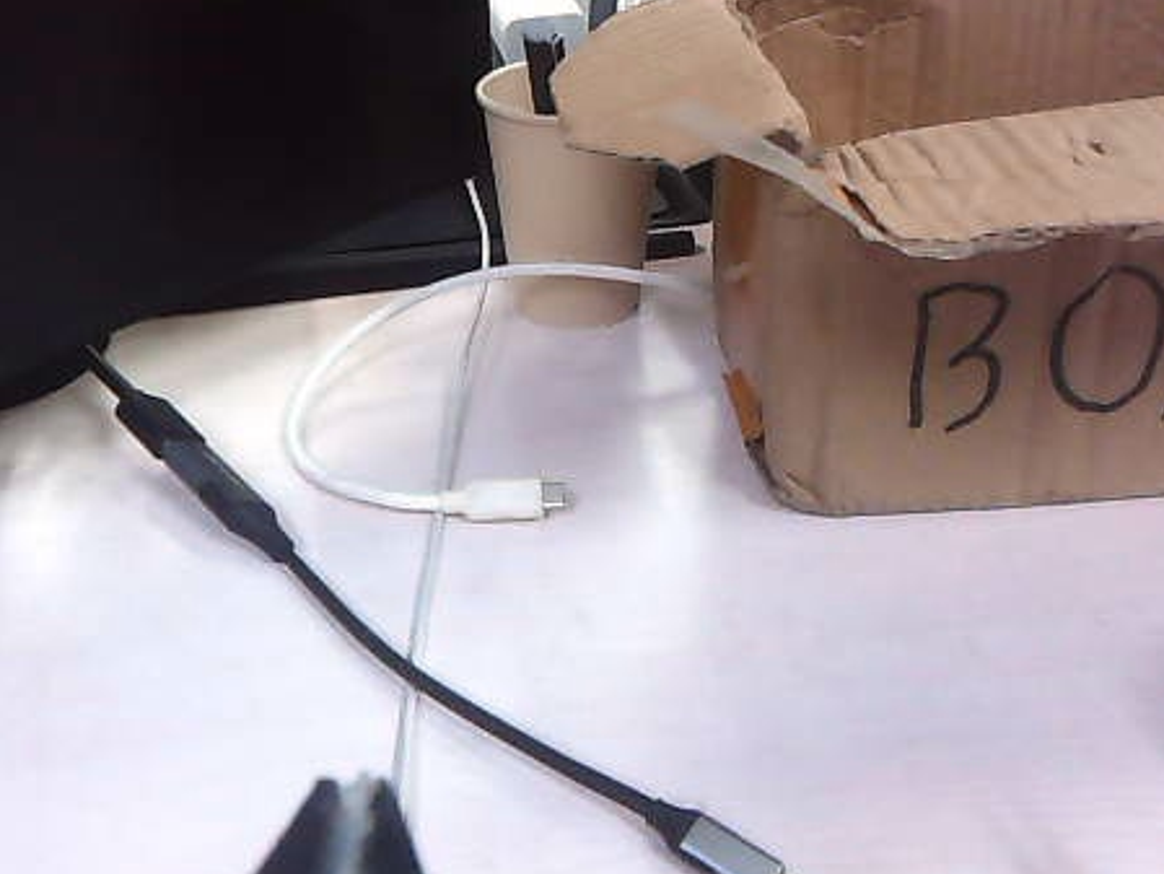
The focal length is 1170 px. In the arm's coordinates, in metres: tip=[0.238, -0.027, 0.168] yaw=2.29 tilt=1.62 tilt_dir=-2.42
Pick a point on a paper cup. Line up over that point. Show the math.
Paper cup: pixel (561, 200)
Where the gripper would land: below the picture
Offset right in the picture: about 0.034 m
Offset up in the picture: about 0.359 m
Picture right, in the arm's axes = (cos(yaw), sin(yaw)) = (cos(2.29), sin(2.29)) = (-0.659, 0.752)
Picture up, in the arm's axes = (-sin(yaw), cos(yaw)) = (-0.752, -0.659)
Move = offset right * picture right + offset up * picture up = 0.034 * (-0.659, 0.752) + 0.359 * (-0.752, -0.659) = (-0.292, -0.211) m
New position = tip + move = (0.238, -0.027) + (-0.292, -0.211) = (-0.054, -0.238) m
Length of the move = sqrt((-0.292)^2 + (-0.211)^2) = 0.360 m
Lined up to begin with (within 0.02 m)? 0.360 >= 0.02, so no
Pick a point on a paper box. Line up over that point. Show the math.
Paper box: pixel (1022, 320)
Where the gripper would land: below the picture
Offset right in the picture: about 0.158 m
Offset up in the picture: about 0.238 m
Picture right, in the arm's axes = (cos(yaw), sin(yaw)) = (cos(2.29), sin(2.29)) = (-0.659, 0.752)
Picture up, in the arm's axes = (-sin(yaw), cos(yaw)) = (-0.752, -0.659)
Move = offset right * picture right + offset up * picture up = 0.158 * (-0.659, 0.752) + 0.238 * (-0.752, -0.659) = (-0.283, -0.038) m
New position = tip + move = (0.238, -0.027) + (-0.283, -0.038) = (-0.045, -0.065) m
Length of the move = sqrt((-0.283)^2 + (-0.038)^2) = 0.286 m
Lined up to begin with (within 0.02 m)? 0.286 >= 0.02, so no
